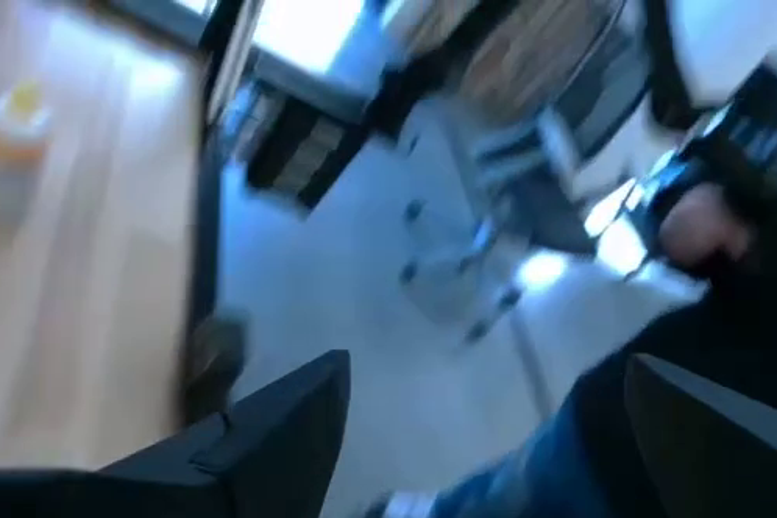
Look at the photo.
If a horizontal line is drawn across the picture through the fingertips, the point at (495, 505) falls below it.
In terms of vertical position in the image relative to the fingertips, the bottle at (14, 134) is further up.
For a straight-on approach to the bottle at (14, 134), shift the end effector 278 mm left and 38 mm up.
